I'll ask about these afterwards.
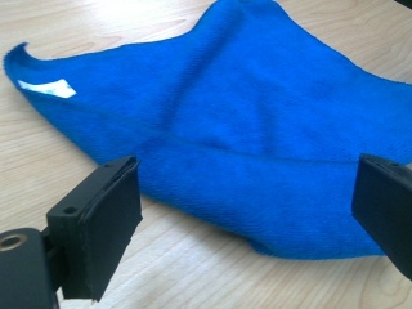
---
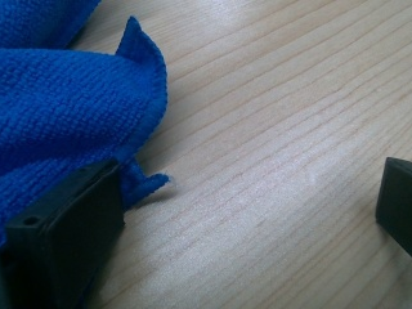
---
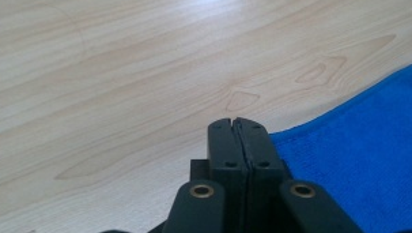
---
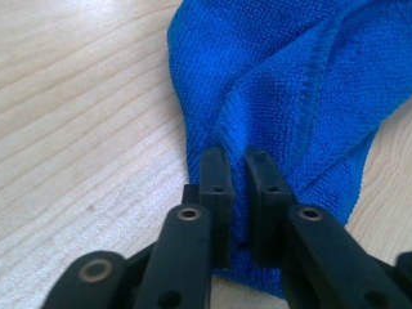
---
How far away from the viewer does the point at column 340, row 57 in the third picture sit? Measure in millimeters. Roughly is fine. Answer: 272 mm.
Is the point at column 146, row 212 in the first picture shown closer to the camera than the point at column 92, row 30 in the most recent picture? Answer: No.
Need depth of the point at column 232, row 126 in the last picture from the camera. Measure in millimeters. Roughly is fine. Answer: 98 mm.
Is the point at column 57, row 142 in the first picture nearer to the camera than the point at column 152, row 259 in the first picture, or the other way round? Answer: The point at column 152, row 259 in the first picture.
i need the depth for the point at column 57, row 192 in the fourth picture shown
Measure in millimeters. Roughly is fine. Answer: 104 mm.
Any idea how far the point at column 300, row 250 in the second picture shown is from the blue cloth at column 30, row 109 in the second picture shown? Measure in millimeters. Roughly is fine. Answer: 94 mm.
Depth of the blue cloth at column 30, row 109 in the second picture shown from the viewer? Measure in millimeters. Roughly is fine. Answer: 83 mm.
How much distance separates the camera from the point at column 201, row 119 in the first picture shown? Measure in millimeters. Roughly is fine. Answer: 209 mm.
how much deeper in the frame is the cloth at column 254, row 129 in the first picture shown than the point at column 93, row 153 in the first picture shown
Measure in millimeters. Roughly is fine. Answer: 32 mm.
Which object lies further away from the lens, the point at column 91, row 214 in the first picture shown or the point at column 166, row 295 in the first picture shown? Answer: The point at column 166, row 295 in the first picture shown.
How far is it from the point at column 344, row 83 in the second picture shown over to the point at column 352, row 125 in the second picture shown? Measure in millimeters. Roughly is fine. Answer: 23 mm.
